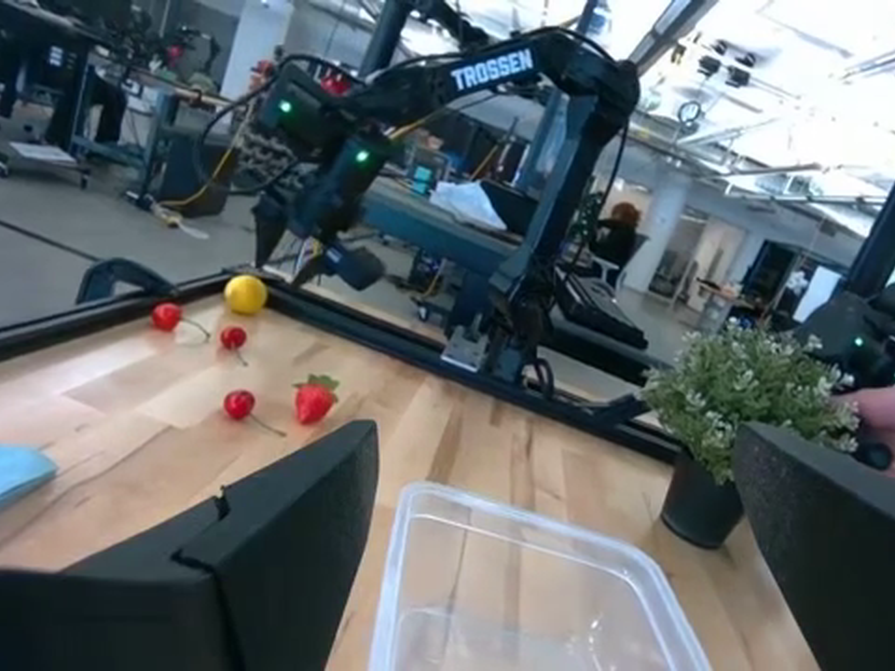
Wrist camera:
Straight-line range from the fingertips to the red fruit @ 241,399: 0.444 m.
